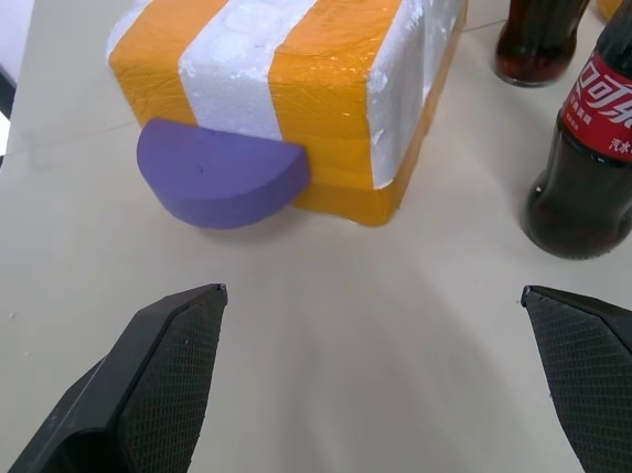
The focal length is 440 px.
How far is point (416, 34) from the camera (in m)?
0.217
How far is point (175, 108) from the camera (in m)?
0.237
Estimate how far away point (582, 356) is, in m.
0.079
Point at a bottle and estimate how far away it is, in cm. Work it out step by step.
Pixel: (537, 39)
Edges: (503, 29), (575, 49)
Size in the image = √((575 − 503)² + (49 − 29)²) = 75 px
Real size ≈ 5.2 cm
Depth = focal length × real size / size in the image = 440 × 5.2 / 75 = 30.5 cm
